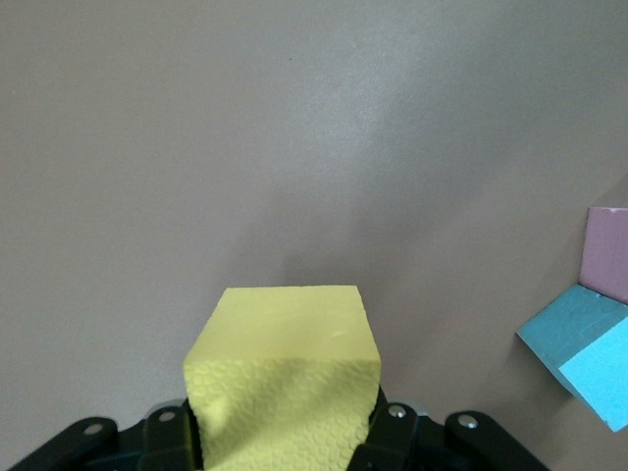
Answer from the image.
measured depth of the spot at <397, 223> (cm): 28.9
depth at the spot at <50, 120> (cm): 29.4
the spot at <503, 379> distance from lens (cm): 30.2
